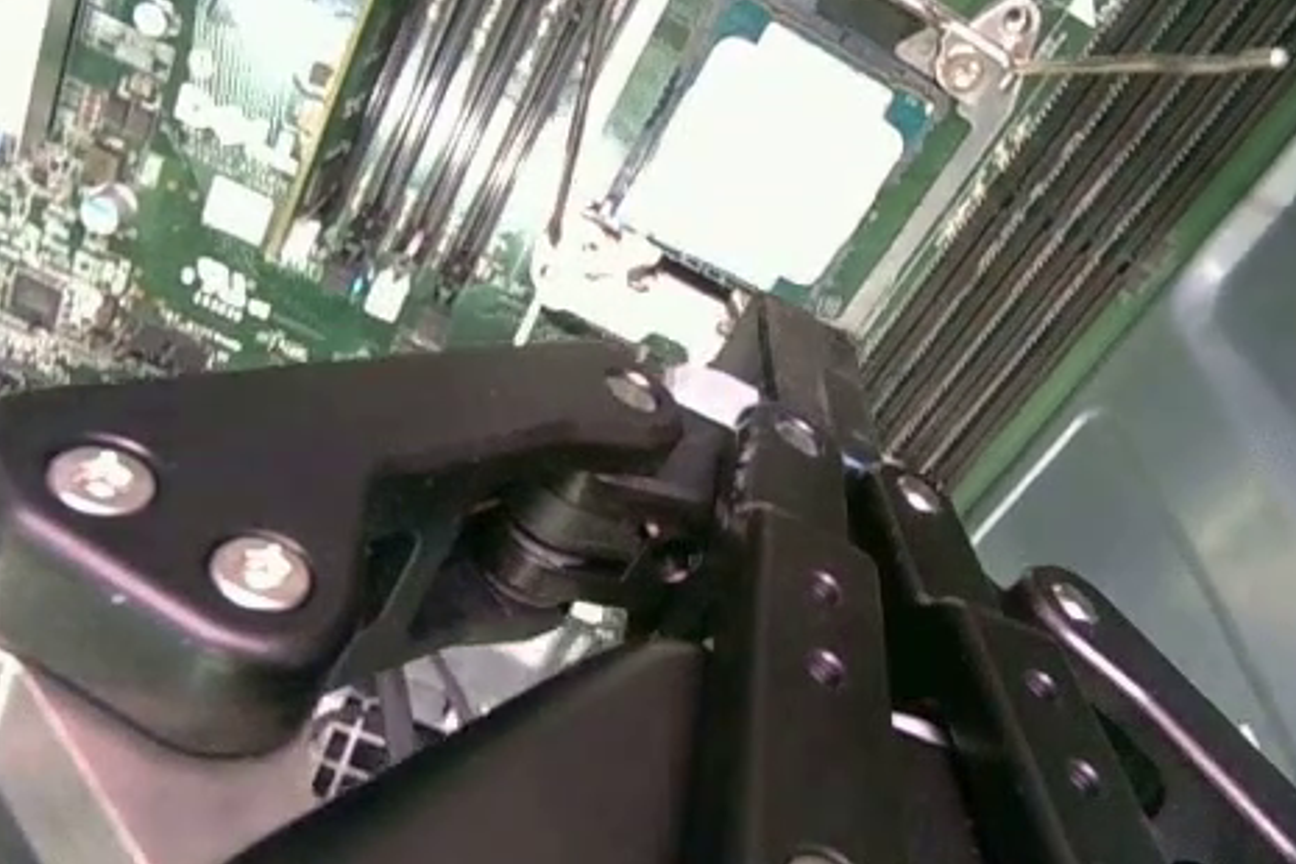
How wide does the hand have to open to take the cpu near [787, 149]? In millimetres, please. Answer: 44 millimetres
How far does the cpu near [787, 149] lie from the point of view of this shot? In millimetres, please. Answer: 223 millimetres
